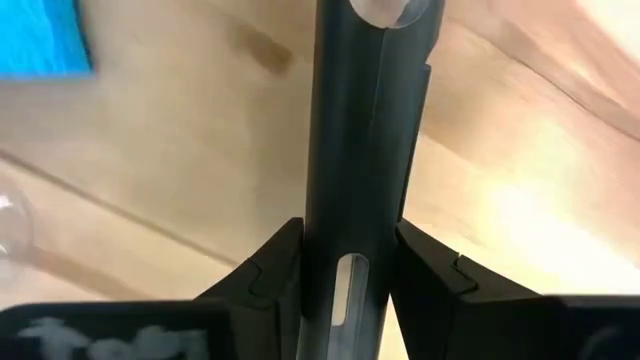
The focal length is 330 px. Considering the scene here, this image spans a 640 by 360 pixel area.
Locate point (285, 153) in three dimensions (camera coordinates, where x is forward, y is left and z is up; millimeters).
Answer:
(122, 12, 10)

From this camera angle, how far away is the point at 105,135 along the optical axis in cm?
11.8

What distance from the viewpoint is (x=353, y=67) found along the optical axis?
0.225ft

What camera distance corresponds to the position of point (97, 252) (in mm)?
137

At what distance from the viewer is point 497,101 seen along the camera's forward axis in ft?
0.380

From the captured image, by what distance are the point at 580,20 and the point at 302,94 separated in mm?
95

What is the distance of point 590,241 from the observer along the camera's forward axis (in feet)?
0.455

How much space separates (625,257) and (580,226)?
2.9 centimetres

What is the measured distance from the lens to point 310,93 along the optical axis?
0.114m

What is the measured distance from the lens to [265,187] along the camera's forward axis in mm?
127

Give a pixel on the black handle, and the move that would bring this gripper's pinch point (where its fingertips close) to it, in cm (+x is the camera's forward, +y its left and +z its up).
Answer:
(349, 200), offset (-3.1, 0.3, 1.4)

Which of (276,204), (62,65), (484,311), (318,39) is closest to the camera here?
(484,311)

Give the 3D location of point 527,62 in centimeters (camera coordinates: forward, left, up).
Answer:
(11.1, -7.2, 4.0)

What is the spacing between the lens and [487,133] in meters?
0.120

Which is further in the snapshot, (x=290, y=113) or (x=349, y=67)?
(x=290, y=113)

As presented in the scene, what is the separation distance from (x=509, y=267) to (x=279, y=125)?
11.8 cm

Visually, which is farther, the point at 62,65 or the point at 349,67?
the point at 62,65

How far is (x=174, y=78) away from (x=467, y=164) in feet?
0.365
